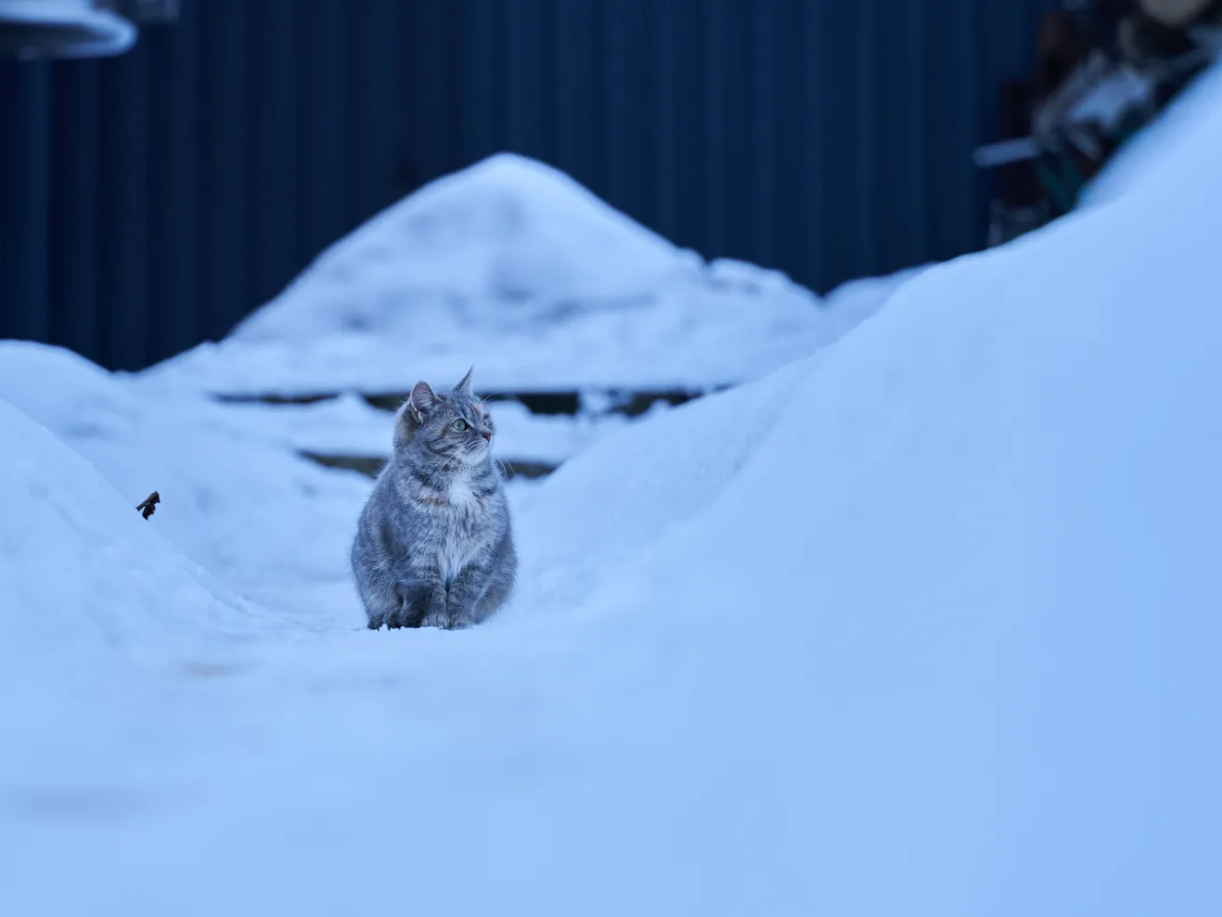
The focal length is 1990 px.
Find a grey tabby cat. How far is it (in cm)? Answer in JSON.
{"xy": [436, 520], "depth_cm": 275.0}
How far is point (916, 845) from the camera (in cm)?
176.2
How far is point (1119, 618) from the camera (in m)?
1.835
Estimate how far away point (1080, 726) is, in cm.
179.0
